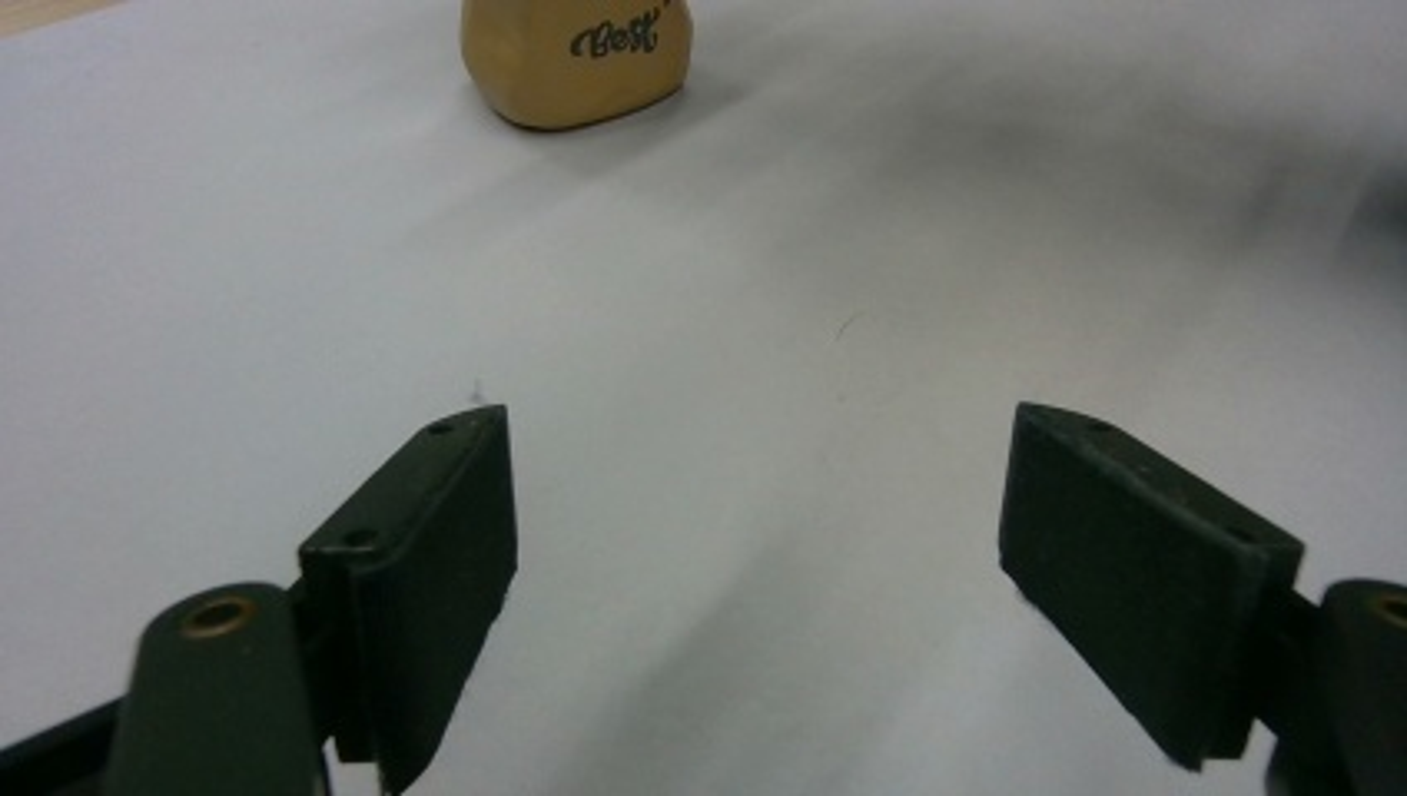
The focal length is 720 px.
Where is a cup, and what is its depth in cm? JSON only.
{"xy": [572, 64], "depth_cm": 23.7}
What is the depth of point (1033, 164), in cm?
26.0
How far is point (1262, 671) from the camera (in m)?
0.068
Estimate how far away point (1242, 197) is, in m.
0.252
